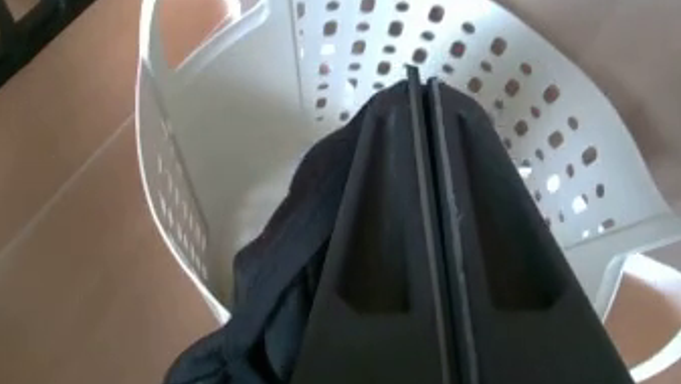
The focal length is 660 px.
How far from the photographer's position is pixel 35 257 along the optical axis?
0.76 m

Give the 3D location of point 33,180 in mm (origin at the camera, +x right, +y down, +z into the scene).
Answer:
(-362, -14, 793)

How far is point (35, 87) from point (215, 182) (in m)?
0.31

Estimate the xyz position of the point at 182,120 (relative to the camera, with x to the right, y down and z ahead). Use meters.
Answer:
(-0.137, -0.063, 0.575)

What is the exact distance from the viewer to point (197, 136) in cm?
61.5

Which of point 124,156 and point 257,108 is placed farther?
point 124,156

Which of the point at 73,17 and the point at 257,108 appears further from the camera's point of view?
the point at 73,17

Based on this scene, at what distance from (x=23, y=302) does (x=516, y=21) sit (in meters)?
0.60

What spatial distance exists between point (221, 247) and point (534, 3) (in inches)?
17.11

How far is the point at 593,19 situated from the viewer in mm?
562

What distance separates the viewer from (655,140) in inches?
25.25

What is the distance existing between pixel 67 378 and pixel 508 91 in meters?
0.55

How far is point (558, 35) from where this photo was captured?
1.972 ft

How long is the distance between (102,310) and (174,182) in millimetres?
259

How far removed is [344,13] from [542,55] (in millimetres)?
191

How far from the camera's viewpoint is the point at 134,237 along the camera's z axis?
2.572 ft

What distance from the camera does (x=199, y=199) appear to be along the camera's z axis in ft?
2.22

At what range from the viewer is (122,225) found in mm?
787

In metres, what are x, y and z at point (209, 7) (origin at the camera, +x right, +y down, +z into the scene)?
(-0.186, -0.263, 0.924)

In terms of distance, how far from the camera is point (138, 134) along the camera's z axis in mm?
478
